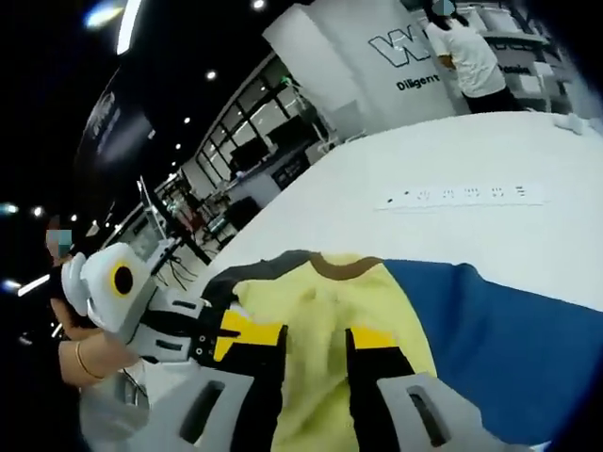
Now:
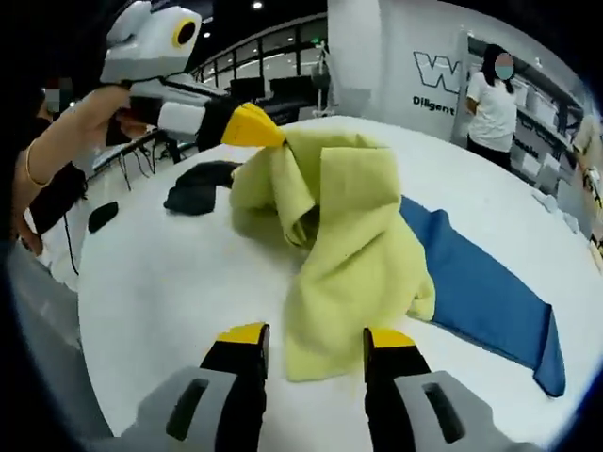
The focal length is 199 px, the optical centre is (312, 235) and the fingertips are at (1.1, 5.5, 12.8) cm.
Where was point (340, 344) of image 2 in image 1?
out of view
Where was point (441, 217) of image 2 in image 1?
[466, 273]
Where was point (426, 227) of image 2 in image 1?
[447, 302]
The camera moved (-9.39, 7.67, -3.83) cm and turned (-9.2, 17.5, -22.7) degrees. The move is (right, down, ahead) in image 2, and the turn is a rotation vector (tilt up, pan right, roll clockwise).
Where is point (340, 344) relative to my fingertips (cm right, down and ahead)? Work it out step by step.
Match in image 1: out of view, so can't triangulate
Estimated depth ≈ 12.0 cm
Right of the camera ≈ 1.8 cm
Down from the camera ≈ 7.3 cm
Offset = (right, down, depth) - fingertips = (1.8, 7.3, 12.0) - (1.1, 5.5, 12.8) = (0.7, 1.8, -0.8) cm
If I closed now, would that point be between the fingertips? no
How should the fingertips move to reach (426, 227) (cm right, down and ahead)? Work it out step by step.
Match in image 1: (447, 302)
Lens distortion: significant, but it mostly cancels in the depth
Without the rotation = (447, 302) rotated by (9.2, -17.5, 22.7) degrees = (345, 291)
Disparity in x = 345 - 426 = -81 px
Pixels from centre = 345 - 312 = 33 px
Depth = (focal length × move right - pixels from centre × move ahead) / disparity = (199 × (-9.39) - 33 × (-3.83)) / (-81) = (-1868.61 - (-126.39)) / (-81) = -1742.22 / (-81) = 21.5 cm
Right of the camera ≈ 13.8 cm
Down from the camera ≈ -1.0 cm
Offset = (right, down, depth) - fingertips = (13.8, -1.0, 21.5) - (1.1, 5.5, 12.8) = (12.7, -6.5, 8.7) cm
If I closed now, would that point be between the fingertips? no
